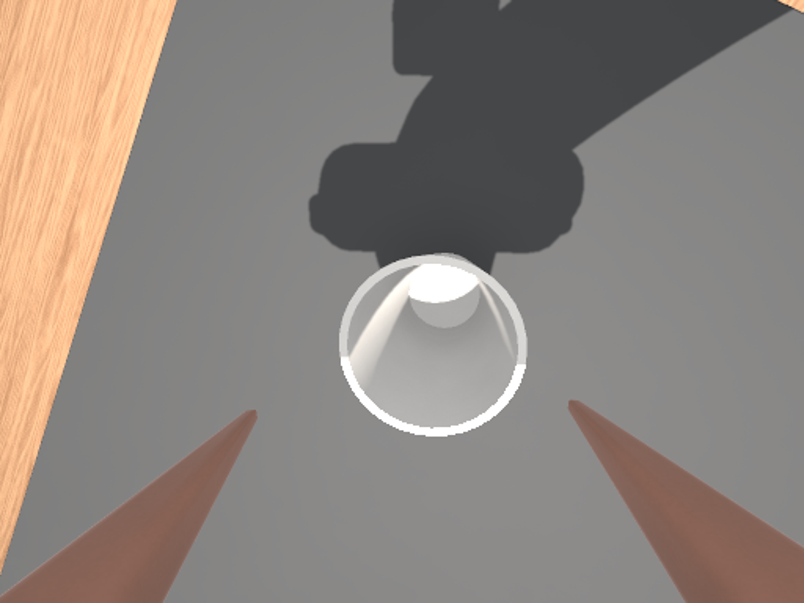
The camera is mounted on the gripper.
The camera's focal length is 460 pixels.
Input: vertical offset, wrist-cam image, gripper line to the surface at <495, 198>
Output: up: 5.0 centimetres
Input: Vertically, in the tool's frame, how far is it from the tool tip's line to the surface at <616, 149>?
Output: up: 7.5 centimetres
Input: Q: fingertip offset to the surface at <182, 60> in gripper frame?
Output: left: 12.8 centimetres / up: 12.5 centimetres / forward: 17.2 centimetres
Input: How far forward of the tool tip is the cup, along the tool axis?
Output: about 11.0 centimetres
